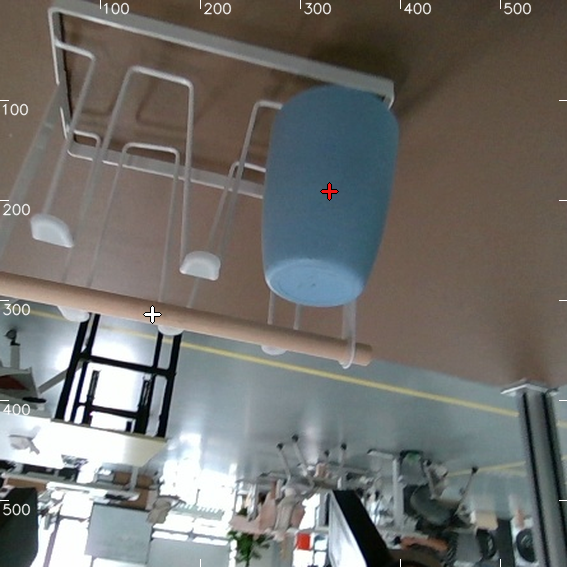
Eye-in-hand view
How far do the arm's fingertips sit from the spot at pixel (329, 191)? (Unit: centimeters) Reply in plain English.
Measured at the fingertips, my distance to the spot at pixel (329, 191) is 16.5 cm.
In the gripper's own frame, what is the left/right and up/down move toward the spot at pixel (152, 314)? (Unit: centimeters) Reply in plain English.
The gripper is lined up with the spot at pixel (152, 314) once it moves 2.9 cm to the left and 4.9 cm up.
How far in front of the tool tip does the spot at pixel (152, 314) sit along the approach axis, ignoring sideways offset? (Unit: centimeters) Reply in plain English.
The forward distance from the fingertips along the gripper's pointing direction to the spot at pixel (152, 314) is 13.1 cm.
